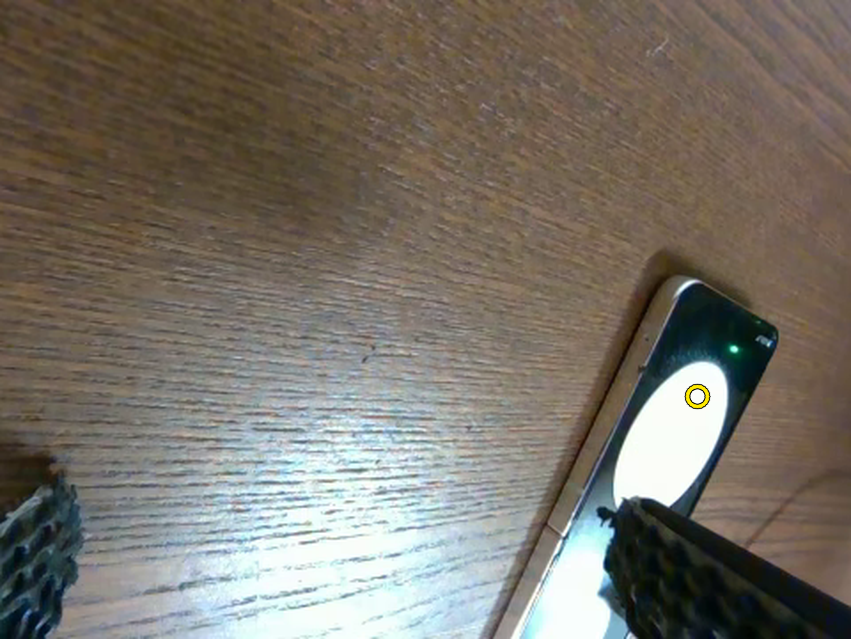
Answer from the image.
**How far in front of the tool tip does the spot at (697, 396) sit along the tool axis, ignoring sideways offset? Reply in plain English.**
0.079 meters more.

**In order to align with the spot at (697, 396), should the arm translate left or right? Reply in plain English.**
right

